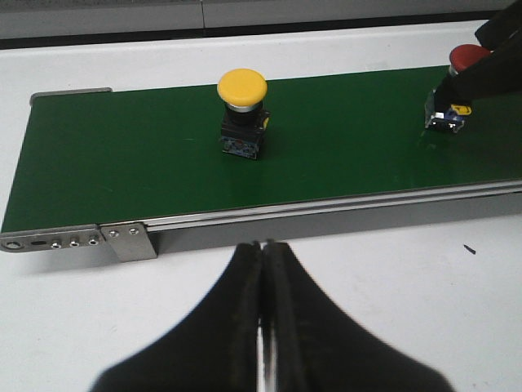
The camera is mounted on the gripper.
Can I get the width of the yellow cap?
Answer: About 3.6 centimetres
What depth would a depth sensor at the camera report for the red button?
Answer: About 32.5 centimetres
How far away from the viewer does the yellow cap sit?
Answer: About 29.2 centimetres
